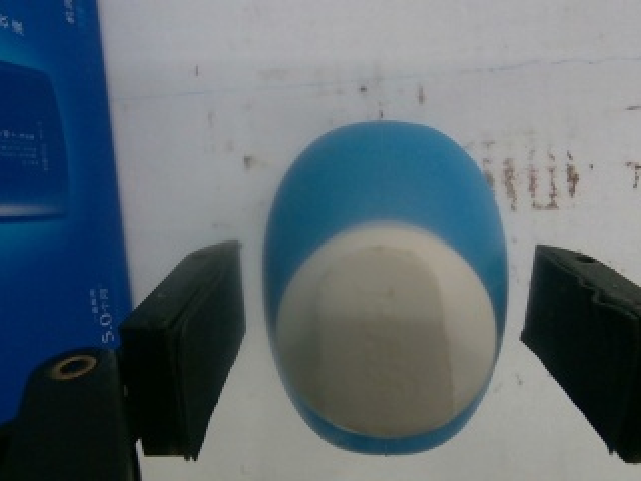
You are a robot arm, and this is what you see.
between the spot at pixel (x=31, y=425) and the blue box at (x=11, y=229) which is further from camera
Probably the blue box at (x=11, y=229).
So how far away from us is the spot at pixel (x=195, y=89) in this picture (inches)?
Roughly 9.8 inches.
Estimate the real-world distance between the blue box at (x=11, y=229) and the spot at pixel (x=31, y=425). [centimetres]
Somewhere around 16.2 centimetres.
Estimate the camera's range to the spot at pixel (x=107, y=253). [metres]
Close to 0.250 metres.
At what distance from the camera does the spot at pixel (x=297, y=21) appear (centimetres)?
Estimated at 23.7 centimetres.
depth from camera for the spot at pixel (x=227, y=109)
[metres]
The depth is 0.249 metres.
